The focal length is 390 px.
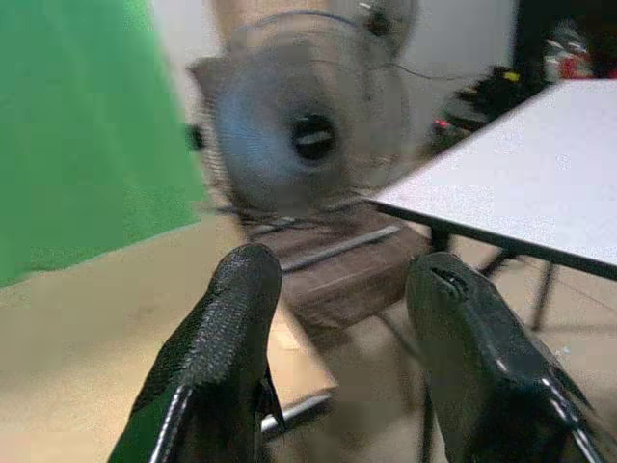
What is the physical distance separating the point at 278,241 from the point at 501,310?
0.861m

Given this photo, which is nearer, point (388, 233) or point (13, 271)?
point (13, 271)

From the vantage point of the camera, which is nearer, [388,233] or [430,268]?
[430,268]

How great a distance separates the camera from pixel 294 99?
0.826 metres

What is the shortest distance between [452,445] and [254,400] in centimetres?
3.9

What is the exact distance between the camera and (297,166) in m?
0.862

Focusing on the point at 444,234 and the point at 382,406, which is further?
the point at 382,406

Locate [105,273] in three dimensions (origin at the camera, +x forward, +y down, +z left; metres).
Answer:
(0.469, 0.051, 0.248)

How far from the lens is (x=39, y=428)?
0.938 feet

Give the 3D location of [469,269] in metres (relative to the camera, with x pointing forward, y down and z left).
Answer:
(0.081, 0.008, -0.033)

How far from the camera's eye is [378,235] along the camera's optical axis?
33.45 inches

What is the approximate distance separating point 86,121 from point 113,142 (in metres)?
0.034

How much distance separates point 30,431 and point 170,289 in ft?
0.535

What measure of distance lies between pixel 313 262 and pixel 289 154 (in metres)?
0.240

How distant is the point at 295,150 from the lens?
0.850 metres

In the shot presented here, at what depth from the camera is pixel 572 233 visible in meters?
0.383

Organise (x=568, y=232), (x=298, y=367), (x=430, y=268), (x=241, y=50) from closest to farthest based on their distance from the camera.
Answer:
(x=430, y=268), (x=298, y=367), (x=568, y=232), (x=241, y=50)

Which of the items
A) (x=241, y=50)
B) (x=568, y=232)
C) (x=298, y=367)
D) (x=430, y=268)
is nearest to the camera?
(x=430, y=268)

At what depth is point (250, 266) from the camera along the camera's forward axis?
0.278 ft

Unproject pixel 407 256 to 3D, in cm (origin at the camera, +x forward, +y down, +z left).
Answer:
(80.1, 5.1, -19.4)

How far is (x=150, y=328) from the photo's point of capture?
362mm

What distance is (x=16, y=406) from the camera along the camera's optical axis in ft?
1.013

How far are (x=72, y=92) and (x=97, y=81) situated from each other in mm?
28
